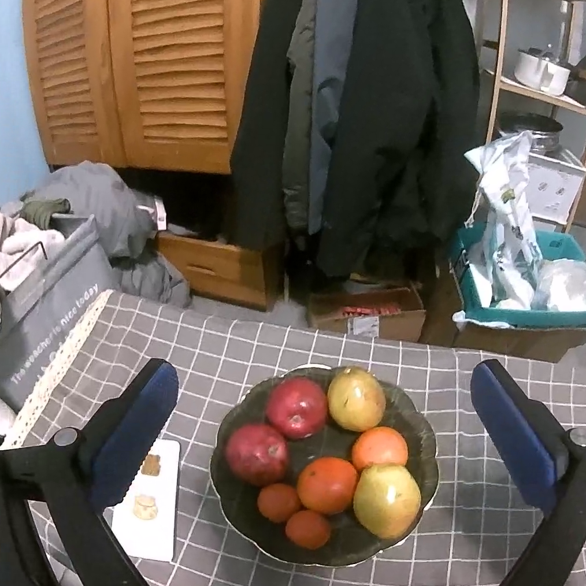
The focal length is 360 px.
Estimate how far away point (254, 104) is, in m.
0.607
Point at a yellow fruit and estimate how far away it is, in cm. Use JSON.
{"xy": [355, 393], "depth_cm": 35.5}
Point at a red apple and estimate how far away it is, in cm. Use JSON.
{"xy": [297, 404], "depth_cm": 36.2}
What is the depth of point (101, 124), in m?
0.744
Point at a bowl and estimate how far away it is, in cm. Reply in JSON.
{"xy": [352, 545], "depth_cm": 28.0}
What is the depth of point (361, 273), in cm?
100.7
